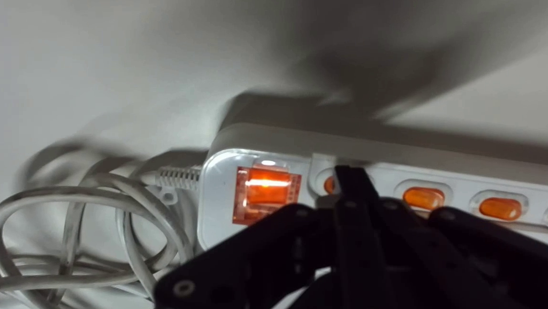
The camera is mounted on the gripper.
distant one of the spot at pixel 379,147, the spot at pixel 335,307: The spot at pixel 379,147
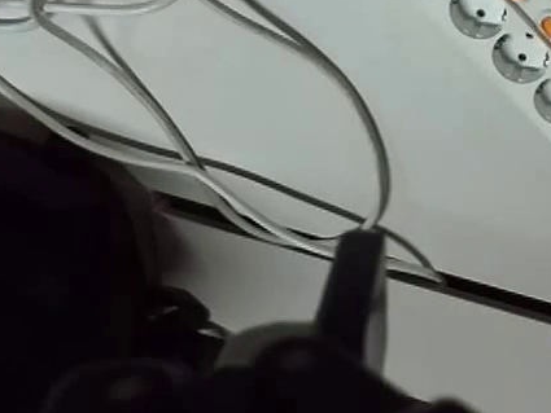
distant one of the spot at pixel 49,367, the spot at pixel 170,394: The spot at pixel 49,367
